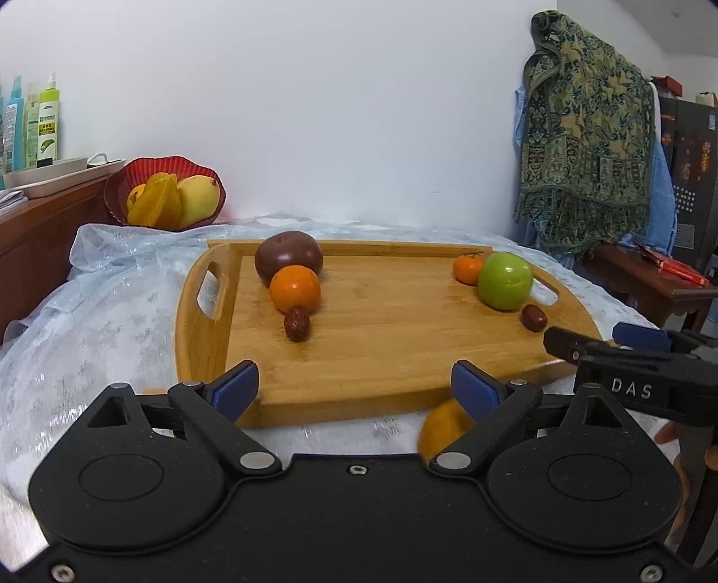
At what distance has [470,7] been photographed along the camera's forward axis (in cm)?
57.6

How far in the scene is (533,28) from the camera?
0.612 meters

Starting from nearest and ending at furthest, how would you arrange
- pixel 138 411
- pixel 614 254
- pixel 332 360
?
pixel 138 411 → pixel 332 360 → pixel 614 254

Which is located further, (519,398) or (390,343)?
(390,343)

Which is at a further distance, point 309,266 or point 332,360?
point 309,266

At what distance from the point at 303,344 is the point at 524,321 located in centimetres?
20.9

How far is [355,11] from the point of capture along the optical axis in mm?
546

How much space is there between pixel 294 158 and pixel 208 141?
0.188 metres

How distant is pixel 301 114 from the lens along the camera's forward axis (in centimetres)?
62.7

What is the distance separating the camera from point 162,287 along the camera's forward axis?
305 mm

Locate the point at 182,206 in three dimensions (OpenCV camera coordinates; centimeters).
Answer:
(-26.8, -11.7, 45.4)

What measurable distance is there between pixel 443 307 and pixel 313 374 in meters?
0.158

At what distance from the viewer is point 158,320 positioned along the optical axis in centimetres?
25.3

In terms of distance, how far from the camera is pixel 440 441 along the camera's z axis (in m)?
0.150

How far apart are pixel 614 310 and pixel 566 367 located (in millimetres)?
276

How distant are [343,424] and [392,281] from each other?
20.3 cm

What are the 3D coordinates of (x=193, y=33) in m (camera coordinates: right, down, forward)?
(-0.341, -0.517, 0.486)

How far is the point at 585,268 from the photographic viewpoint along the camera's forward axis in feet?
2.355

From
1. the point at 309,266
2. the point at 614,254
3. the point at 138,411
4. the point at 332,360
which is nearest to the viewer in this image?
the point at 138,411

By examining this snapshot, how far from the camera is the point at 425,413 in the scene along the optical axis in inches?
7.77

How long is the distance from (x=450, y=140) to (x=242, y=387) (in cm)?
75.7

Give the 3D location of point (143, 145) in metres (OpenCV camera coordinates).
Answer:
(-0.454, -0.293, 0.562)
